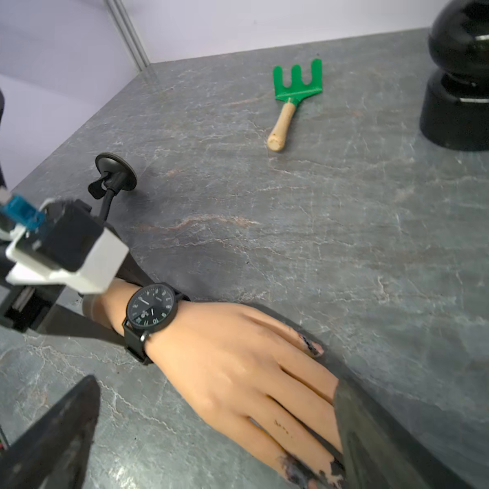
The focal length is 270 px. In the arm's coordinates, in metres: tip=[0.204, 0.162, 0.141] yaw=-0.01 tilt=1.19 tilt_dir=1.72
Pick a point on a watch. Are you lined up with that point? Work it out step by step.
Watch: pixel (153, 304)
Going straight down, the gripper lands at: (272, 433)
Offset right in the picture: about -0.081 m
Offset up in the picture: about 0.080 m
Picture right, in the arm's axes = (cos(yaw), sin(yaw)) = (cos(-0.01), sin(-0.01)) = (1.000, -0.010)
Picture up, in the arm's axes = (-sin(yaw), cos(yaw)) = (0.010, 1.000)
Move = offset right * picture right + offset up * picture up = -0.081 * (1.000, -0.010) + 0.080 * (0.010, 1.000) = (-0.080, 0.081) m
Goal = tip + move = (0.204, 0.162) + (-0.080, 0.081) = (0.124, 0.243) m
Length of the move = sqrt((-0.080)^2 + 0.081^2) = 0.114 m
Lined up (within 0.02 m)? 0.114 >= 0.02, so no
